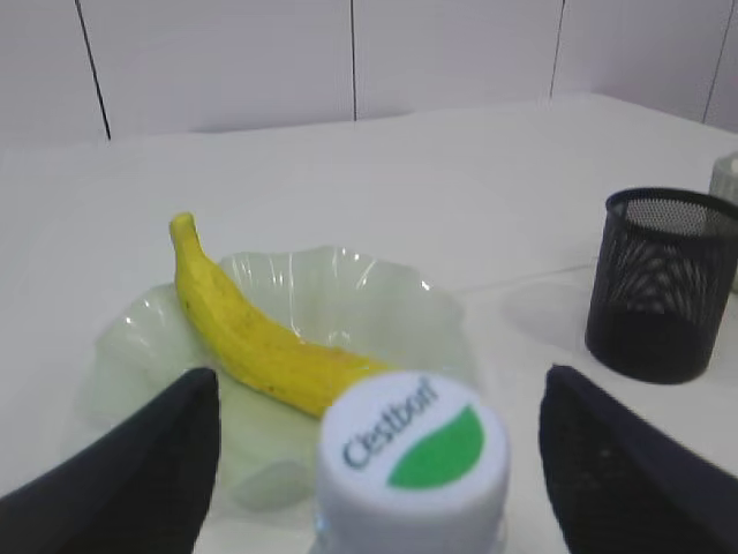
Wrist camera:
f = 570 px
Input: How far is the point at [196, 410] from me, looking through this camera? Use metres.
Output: Roughly 0.105 metres
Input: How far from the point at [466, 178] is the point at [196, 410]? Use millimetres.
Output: Roughly 631 millimetres
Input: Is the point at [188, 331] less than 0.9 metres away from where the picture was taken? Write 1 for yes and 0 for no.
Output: 1
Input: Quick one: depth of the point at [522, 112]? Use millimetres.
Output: Roughly 1009 millimetres
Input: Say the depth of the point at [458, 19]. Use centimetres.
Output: Roughly 95.0 centimetres
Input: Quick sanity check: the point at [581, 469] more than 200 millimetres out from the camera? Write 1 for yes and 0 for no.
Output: 0
